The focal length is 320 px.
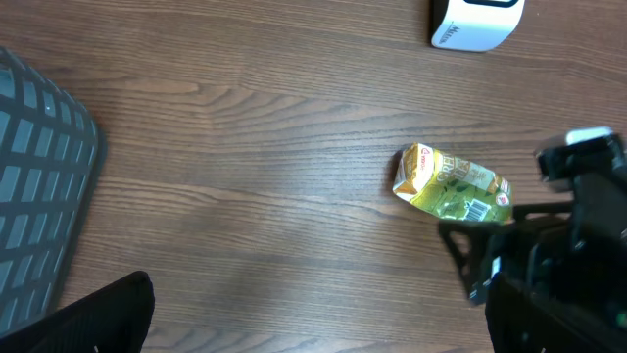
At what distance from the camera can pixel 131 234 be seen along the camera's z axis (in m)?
0.361

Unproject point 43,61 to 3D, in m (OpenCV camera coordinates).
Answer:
(-0.317, -0.136, 0.368)

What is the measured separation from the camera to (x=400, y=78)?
0.407m

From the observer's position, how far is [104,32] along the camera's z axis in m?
0.377

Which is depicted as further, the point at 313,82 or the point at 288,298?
the point at 313,82

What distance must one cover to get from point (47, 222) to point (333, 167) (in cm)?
28.5

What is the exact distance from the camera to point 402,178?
1.191 feet

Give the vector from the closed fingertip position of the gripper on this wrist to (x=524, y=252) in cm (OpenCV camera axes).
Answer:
(14.5, 1.7, 12.1)

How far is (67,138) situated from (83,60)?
156 millimetres

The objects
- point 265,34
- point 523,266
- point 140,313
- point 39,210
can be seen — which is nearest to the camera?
point 140,313

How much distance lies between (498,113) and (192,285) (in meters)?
0.438

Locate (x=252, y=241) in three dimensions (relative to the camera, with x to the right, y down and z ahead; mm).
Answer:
(-73, 75, 372)

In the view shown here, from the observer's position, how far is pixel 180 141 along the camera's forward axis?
0.374 meters

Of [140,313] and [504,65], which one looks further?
[504,65]

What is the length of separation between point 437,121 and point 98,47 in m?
0.424

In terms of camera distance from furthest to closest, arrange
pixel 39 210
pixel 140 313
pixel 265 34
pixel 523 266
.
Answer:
pixel 265 34
pixel 39 210
pixel 523 266
pixel 140 313

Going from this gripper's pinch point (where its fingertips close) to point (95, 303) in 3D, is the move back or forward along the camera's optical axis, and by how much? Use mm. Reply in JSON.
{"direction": "back", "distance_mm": 23}

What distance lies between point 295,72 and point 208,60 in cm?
10.7

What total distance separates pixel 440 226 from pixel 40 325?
0.972 feet

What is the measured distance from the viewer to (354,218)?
0.386 meters

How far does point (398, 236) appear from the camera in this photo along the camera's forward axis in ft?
1.277

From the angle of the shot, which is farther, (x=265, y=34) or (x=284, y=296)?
(x=265, y=34)

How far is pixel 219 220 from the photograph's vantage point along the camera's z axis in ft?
1.218

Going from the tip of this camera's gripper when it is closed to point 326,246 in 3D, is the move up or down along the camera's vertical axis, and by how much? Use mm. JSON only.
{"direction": "down", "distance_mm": 48}

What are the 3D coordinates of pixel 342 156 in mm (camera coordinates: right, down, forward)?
(34, -26, 391)

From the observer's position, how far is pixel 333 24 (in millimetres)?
405

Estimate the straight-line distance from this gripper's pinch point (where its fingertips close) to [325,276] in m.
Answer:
0.294
